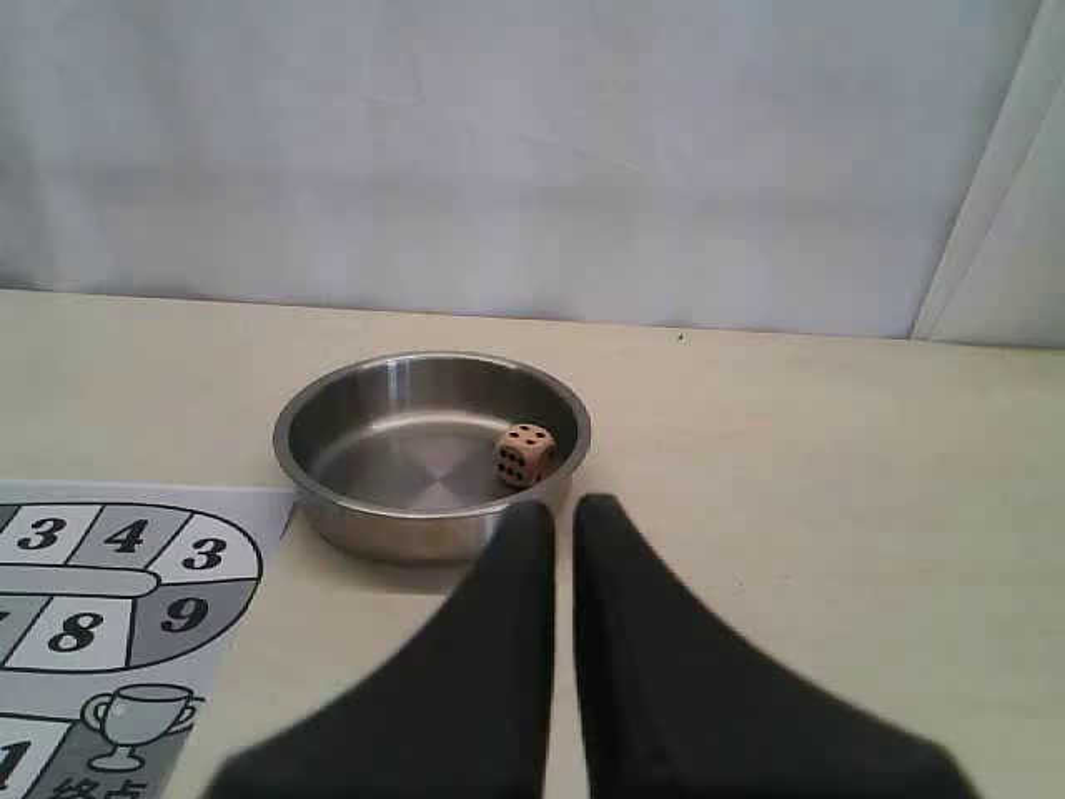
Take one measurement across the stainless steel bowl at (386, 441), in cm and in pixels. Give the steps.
Real span ≈ 16.1 cm
Opposite edges: (277, 457), (583, 457)
Apparent span = 583 - 277 = 306 px
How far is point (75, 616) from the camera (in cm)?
38.8
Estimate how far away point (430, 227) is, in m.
0.675
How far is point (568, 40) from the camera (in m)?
0.593
